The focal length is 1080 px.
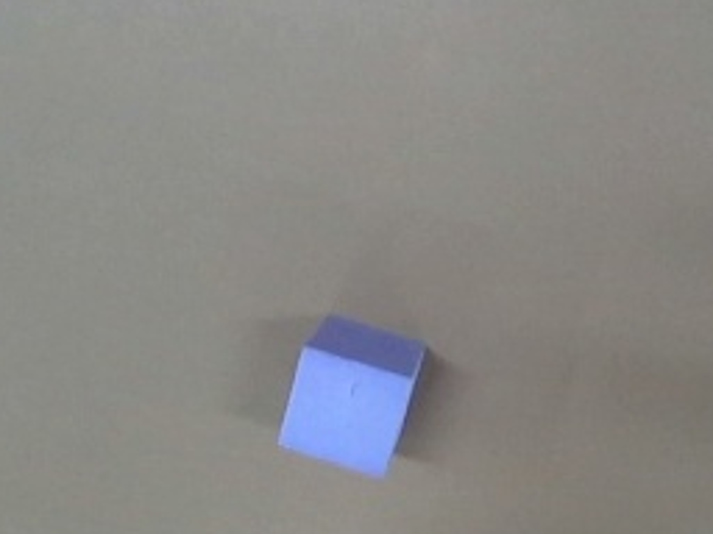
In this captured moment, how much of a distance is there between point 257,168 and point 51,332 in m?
0.165

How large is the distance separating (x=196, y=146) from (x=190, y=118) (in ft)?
0.053

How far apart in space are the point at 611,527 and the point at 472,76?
27.5 centimetres

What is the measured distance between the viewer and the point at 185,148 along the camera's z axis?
0.627 m

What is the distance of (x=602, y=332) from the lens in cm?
60.5

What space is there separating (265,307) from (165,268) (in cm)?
6.3

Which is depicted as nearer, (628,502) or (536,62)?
(536,62)

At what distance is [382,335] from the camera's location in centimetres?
62.4

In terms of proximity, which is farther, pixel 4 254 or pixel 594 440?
pixel 4 254

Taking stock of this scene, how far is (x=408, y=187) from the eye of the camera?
60.8 centimetres

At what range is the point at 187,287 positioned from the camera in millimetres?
646

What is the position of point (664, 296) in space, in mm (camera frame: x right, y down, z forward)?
(173, 16, 594)

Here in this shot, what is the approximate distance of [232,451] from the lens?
2.181ft

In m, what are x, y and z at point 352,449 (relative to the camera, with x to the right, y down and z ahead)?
(-0.001, 0.097, 0.586)

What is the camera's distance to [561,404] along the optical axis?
61.9 centimetres

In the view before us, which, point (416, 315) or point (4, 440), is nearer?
point (416, 315)

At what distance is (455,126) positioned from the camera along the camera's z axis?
1.951 ft
